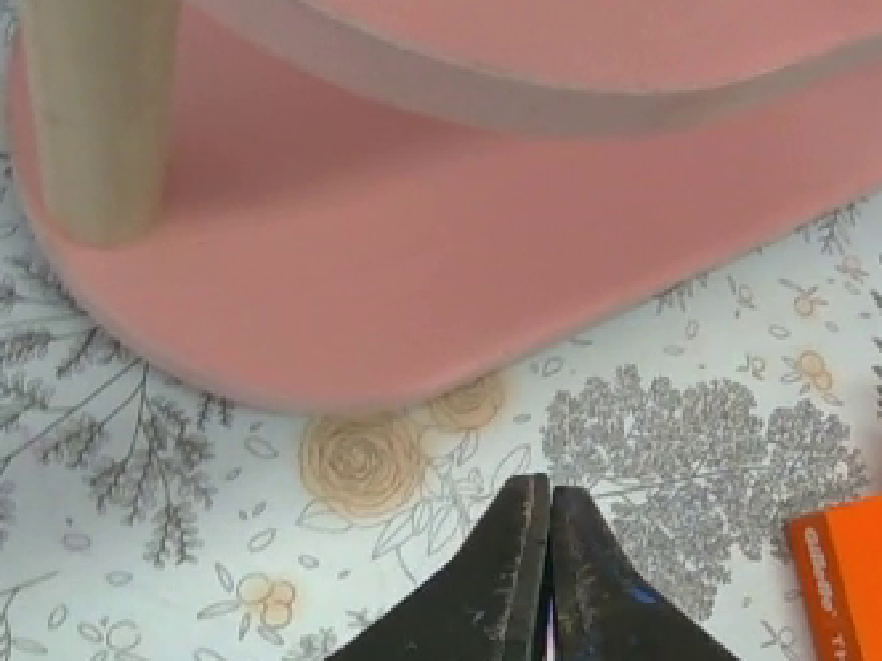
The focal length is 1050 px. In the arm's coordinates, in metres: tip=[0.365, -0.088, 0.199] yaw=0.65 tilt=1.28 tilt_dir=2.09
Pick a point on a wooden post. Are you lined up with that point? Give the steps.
Wooden post: pixel (96, 17)
Where the gripper would land if lowered straight down: (317, 645)
Gap right in the image ≈ -0.077 m
Gap up in the image ≈ 0.104 m
Image right, in the arm's axes = (cos(yaw), sin(yaw)) = (cos(0.65), sin(0.65)) = (0.796, 0.605)
Image up, in the arm's axes = (-sin(yaw), cos(yaw)) = (-0.605, 0.796)
Move = gap right * image right + gap up * image up = -0.077 * (0.796, 0.605) + 0.104 * (-0.605, 0.796) = (-0.124, 0.036) m
Goal = tip + move = (0.365, -0.088) + (-0.124, 0.036) = (0.241, -0.052) m
Distance to move = sqrt((-0.124)^2 + 0.036^2) = 0.129 m
Lined up (within 0.02 m)? 0.129 >= 0.02, so no
